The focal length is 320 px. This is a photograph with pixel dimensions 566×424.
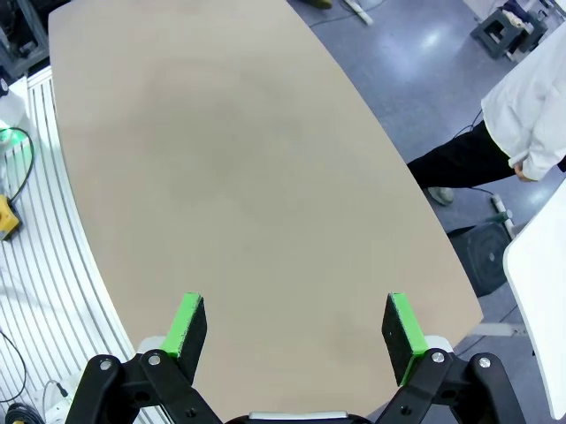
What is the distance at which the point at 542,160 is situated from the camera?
2.288 ft

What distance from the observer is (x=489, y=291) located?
43.16 inches

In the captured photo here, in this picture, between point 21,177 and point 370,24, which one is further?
point 370,24

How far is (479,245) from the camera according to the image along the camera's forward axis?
113.3 cm

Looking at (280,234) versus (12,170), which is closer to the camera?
(280,234)

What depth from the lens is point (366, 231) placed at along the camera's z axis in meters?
0.559

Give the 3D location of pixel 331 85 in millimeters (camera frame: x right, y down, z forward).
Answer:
(97, -284, 633)

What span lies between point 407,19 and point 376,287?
7.977 feet

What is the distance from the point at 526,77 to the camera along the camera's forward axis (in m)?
0.681

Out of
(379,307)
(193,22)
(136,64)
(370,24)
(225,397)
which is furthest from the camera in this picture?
(370,24)

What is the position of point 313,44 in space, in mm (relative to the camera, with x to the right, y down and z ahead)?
(65, -402, 659)

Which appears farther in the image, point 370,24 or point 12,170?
point 370,24

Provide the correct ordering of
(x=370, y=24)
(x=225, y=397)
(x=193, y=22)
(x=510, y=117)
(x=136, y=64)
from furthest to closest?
(x=370, y=24) → (x=510, y=117) → (x=193, y=22) → (x=136, y=64) → (x=225, y=397)

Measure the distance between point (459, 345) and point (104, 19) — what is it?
6.582 feet

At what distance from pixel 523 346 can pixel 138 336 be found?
2.126 meters

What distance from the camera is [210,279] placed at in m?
0.493

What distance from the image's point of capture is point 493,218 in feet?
5.383

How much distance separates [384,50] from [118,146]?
77.62 inches

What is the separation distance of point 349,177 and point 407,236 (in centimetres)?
15.6

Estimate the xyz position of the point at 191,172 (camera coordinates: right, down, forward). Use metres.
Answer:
(-0.161, -0.080, 0.533)

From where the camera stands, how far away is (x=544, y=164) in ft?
2.295

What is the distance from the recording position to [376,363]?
50.0 cm

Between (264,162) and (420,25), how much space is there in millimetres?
2391
